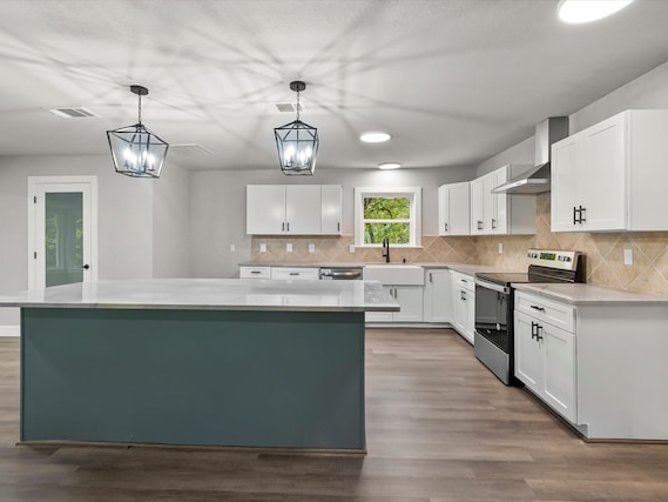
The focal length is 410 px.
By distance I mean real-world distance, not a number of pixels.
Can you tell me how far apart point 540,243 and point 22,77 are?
4568 millimetres

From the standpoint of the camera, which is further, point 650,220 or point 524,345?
point 524,345

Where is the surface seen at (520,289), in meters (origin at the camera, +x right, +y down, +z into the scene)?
(1.50, 0.31, 3.25)

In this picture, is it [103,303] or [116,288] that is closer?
[103,303]

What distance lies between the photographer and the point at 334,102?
3213mm

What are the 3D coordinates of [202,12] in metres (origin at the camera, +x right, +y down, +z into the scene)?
(-0.64, -1.15, 1.96)

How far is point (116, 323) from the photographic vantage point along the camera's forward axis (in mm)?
2463

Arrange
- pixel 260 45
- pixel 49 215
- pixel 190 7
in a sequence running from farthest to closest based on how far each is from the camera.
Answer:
pixel 49 215
pixel 260 45
pixel 190 7

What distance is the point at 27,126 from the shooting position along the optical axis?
153 inches

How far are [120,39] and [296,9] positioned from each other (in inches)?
40.5

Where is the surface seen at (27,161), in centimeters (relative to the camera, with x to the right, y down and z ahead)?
(-396, -115, 525)

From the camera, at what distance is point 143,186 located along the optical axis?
204 inches

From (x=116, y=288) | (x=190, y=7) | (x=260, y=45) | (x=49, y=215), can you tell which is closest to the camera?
(x=190, y=7)

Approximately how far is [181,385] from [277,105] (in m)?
2.18

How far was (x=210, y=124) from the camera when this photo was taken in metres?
3.82

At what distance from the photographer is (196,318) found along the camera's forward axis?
2421 mm

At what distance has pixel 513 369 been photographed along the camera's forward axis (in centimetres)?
343

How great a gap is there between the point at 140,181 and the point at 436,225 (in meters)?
4.16

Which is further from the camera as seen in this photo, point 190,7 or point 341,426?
point 341,426

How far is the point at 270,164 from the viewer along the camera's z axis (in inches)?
226

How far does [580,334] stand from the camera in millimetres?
2527

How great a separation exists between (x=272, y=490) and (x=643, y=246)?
110 inches

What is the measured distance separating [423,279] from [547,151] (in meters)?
2.38
